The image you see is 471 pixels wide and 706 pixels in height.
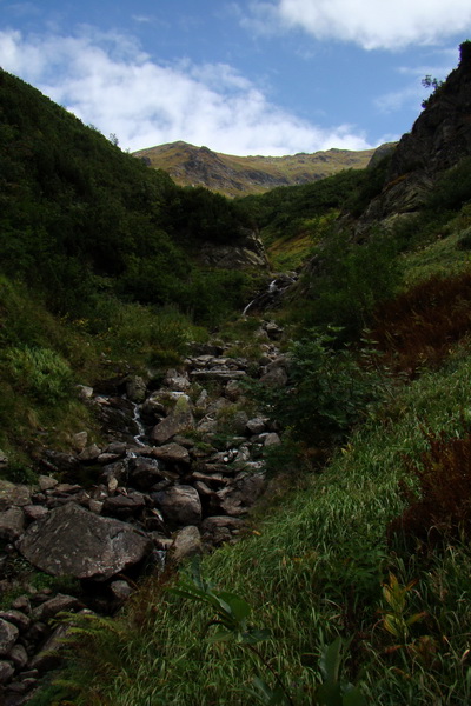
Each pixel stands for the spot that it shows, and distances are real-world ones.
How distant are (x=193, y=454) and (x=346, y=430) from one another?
122 inches

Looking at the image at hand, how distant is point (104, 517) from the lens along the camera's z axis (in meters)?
4.66

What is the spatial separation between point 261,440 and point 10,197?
12863mm

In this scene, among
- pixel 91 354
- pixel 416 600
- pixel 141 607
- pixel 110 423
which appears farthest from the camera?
pixel 91 354

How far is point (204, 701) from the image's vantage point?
2.03 meters

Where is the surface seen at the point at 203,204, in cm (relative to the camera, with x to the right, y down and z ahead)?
(-228, -1050, 3047)

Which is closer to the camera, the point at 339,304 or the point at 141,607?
the point at 141,607

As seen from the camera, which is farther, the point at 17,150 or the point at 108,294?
the point at 17,150

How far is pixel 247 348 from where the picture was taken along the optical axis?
551 inches

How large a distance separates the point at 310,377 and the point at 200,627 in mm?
2856

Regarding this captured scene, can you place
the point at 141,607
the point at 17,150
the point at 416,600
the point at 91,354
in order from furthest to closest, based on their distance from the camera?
the point at 17,150 > the point at 91,354 > the point at 141,607 > the point at 416,600

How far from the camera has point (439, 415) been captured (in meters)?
4.11

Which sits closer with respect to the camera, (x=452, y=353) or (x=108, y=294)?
(x=452, y=353)

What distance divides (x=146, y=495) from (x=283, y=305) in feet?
56.5

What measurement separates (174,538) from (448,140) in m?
27.9

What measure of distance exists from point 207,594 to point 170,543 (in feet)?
13.1

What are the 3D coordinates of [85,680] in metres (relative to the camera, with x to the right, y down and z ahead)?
(-0.92, 2.00, 2.64)

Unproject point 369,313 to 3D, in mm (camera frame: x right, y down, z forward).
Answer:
(2976, -878, 9625)

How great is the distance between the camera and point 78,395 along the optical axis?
809cm

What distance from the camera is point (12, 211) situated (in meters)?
12.5

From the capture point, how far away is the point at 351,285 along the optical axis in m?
9.88

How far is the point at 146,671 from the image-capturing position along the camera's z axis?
244 cm

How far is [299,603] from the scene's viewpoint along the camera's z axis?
8.10 ft
